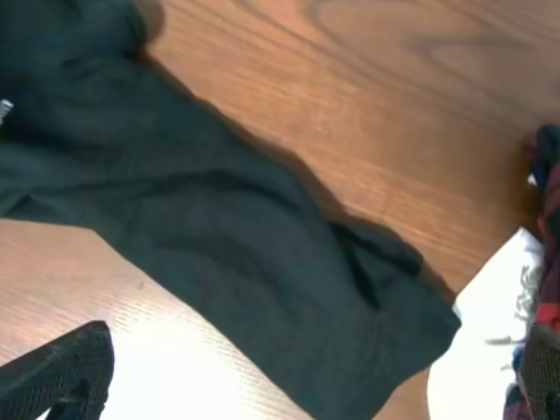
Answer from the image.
How do the point at x=272, y=250 and the point at x=223, y=18 compare, which is closer to the camera?
[A] the point at x=223, y=18
[B] the point at x=272, y=250
=> B
Calculate the distance from the point at x=237, y=136 to the point at x=490, y=174.
[A] 111 mm
[B] 156 mm
[C] 311 mm
[D] 220 mm
=> D
Say the depth of the point at x=191, y=17.
[A] 766 mm
[B] 537 mm
[C] 376 mm
[D] 1093 mm
=> C
